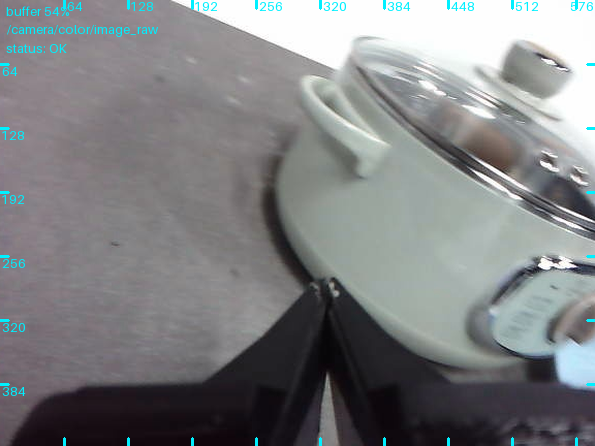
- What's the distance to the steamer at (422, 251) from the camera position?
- 25.8 cm
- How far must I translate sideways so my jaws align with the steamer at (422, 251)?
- 5.3 cm right
